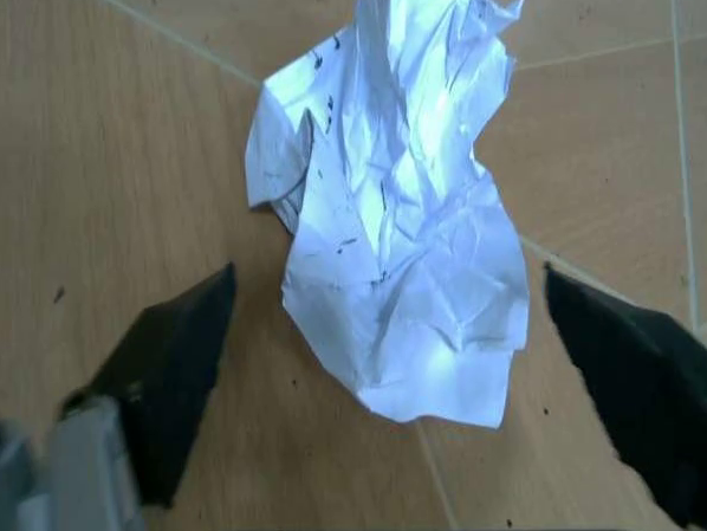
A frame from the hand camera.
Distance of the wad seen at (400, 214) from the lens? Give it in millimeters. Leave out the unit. 152
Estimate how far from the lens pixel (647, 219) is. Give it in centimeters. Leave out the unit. 21.5
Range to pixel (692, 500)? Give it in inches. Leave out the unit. 2.8
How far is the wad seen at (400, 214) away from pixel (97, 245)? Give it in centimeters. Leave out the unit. 12.2
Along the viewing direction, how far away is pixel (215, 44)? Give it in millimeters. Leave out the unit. 209
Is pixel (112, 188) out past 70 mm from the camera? Yep.
